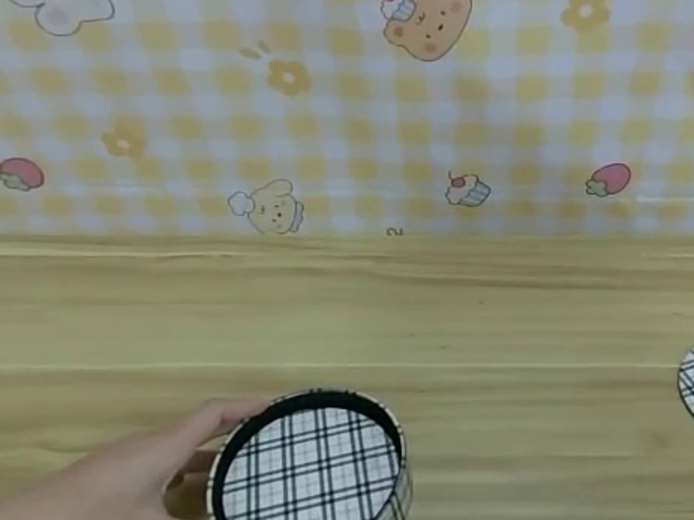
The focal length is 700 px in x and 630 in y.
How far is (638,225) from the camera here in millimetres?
609

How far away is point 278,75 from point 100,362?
0.279 meters

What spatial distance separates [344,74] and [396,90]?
4.2 cm

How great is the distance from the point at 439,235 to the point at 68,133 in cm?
32.6

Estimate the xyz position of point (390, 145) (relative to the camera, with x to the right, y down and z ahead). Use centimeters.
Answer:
(3.6, -10.7, 58.4)

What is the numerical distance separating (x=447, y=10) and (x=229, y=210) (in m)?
0.291

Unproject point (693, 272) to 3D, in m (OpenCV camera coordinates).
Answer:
(0.306, 0.013, 0.579)

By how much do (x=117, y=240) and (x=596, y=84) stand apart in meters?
0.463

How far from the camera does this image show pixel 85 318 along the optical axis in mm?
619

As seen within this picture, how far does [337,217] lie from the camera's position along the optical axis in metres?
0.652

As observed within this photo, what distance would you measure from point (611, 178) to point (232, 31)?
33.4cm

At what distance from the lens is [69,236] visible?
0.708m

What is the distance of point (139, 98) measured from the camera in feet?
1.922

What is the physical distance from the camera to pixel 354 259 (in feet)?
2.100

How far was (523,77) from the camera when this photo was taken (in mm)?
521

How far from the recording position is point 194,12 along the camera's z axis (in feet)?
1.709

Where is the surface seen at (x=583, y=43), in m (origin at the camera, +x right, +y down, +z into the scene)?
(0.177, -0.181, 0.495)

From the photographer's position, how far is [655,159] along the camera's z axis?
0.559 m
